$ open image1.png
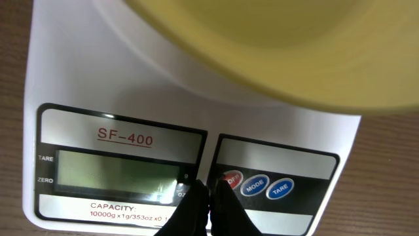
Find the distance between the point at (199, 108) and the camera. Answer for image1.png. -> 0.09 m
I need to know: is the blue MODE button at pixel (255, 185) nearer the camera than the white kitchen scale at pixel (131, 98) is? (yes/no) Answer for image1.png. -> no
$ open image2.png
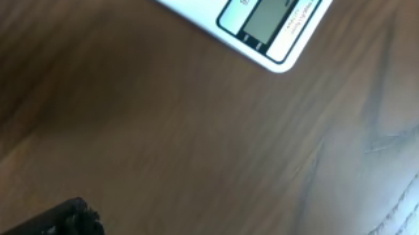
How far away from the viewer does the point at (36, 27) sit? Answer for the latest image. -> 0.33 m
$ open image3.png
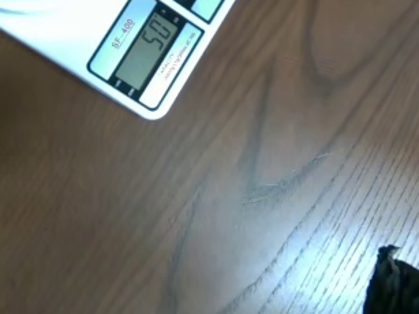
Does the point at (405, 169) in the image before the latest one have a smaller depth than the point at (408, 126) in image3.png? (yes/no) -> yes
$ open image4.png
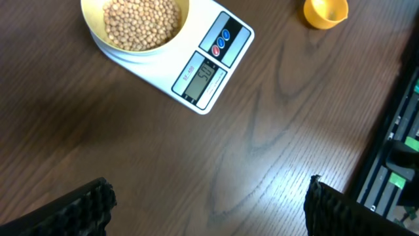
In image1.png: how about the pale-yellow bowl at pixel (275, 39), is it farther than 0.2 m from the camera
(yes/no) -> no
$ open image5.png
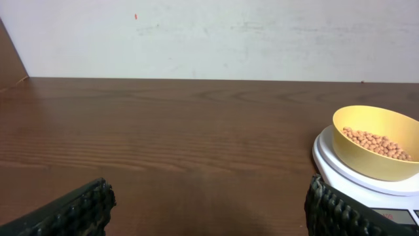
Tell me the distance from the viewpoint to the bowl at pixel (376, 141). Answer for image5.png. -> 0.31 m
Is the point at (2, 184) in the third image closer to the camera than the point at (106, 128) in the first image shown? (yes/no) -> no
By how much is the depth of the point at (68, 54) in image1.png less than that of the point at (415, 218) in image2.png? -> 0.22 m
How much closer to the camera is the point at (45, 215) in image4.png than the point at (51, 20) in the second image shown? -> 0.27 m
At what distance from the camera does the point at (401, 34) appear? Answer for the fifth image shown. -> 0.53 m
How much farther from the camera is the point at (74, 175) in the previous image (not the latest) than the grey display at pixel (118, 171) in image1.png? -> 0.20 m
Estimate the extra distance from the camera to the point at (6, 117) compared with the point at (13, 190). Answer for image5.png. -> 0.15 m
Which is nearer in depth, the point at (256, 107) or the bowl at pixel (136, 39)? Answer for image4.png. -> the bowl at pixel (136, 39)
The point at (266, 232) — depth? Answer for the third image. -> 0.33 m
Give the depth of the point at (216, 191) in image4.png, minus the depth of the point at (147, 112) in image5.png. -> -0.15 m
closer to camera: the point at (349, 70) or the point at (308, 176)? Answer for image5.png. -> the point at (308, 176)
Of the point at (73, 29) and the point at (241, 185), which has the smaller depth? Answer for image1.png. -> the point at (73, 29)
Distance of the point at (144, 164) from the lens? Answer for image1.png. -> 0.09 m
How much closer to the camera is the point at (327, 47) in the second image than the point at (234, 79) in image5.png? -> 0.30 m
